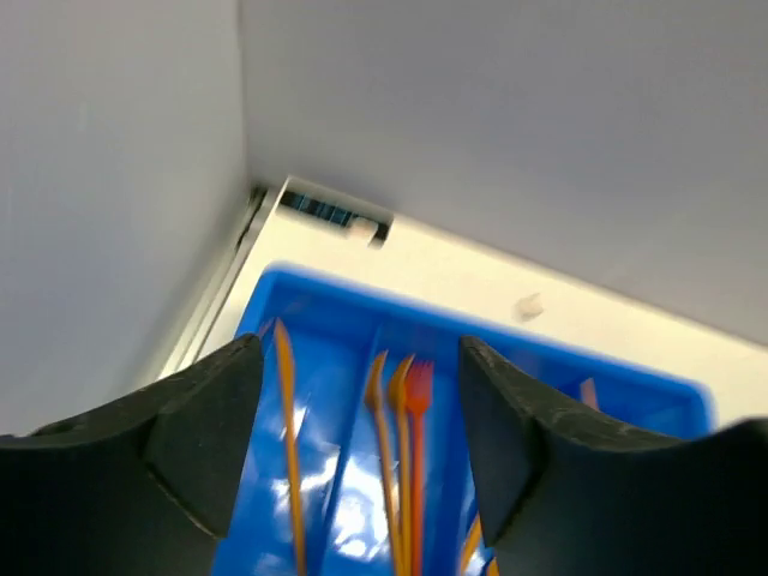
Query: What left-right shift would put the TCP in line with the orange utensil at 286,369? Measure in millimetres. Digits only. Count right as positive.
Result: -67
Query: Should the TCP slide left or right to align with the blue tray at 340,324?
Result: left
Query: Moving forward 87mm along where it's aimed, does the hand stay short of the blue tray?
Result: yes
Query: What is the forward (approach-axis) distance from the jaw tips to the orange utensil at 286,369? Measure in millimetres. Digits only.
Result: 110
